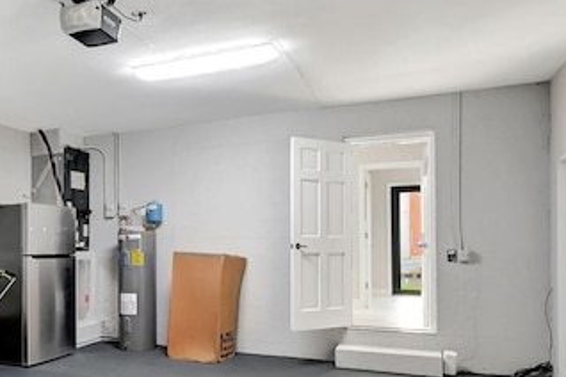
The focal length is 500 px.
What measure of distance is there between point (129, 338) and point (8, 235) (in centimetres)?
187

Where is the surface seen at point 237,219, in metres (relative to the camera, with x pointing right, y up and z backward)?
(-0.57, -0.38, -5.97)

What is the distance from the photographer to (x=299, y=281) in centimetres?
520

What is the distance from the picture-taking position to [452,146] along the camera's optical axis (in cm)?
549

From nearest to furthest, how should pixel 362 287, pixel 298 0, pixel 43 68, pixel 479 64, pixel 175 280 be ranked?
pixel 298 0 < pixel 43 68 < pixel 479 64 < pixel 175 280 < pixel 362 287

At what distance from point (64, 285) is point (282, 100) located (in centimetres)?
317

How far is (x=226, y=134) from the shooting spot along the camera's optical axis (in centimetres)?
609

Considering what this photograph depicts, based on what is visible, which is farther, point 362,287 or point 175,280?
point 362,287

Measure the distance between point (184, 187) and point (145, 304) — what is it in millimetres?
1515

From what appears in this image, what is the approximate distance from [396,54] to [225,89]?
61.0 inches

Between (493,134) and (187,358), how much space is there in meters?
3.85

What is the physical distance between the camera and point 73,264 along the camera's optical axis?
558cm

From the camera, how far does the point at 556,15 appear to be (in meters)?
3.75

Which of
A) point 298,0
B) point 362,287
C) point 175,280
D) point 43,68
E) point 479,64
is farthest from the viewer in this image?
point 362,287

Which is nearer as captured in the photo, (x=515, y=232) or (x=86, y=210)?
(x=515, y=232)

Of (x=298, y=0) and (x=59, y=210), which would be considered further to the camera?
(x=59, y=210)

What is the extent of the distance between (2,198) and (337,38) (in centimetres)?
426

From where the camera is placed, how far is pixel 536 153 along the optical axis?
533cm

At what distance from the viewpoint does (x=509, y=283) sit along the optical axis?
17.2 ft

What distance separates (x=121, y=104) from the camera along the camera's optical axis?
201 inches

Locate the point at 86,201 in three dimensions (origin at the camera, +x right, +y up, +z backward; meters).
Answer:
(-2.62, -0.18, -6.32)

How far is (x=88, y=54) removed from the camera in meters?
3.74

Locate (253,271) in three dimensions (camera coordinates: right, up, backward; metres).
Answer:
(-0.38, -0.97, -5.85)
